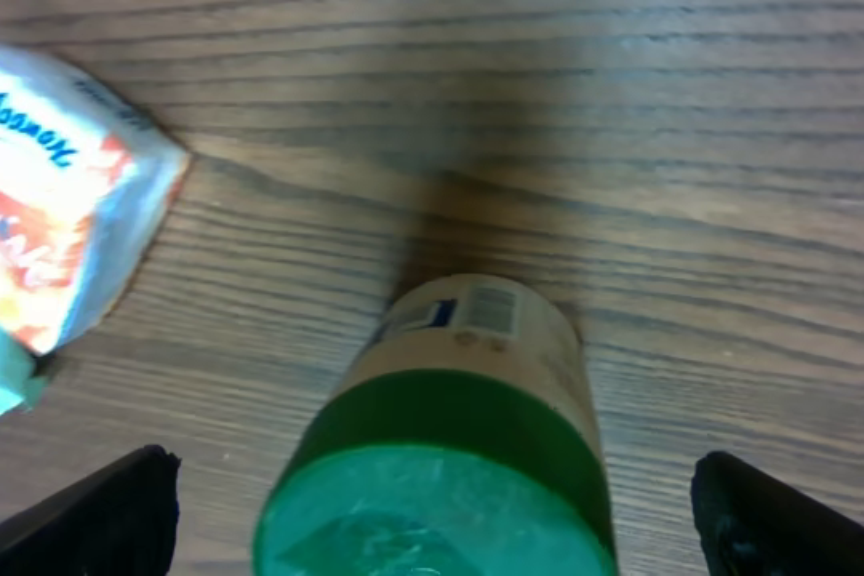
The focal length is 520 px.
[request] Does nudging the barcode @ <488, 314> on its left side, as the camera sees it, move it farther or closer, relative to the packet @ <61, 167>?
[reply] Farther.
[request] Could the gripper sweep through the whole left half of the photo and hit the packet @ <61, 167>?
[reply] Yes.
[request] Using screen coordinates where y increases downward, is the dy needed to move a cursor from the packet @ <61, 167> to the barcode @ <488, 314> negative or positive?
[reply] Positive.
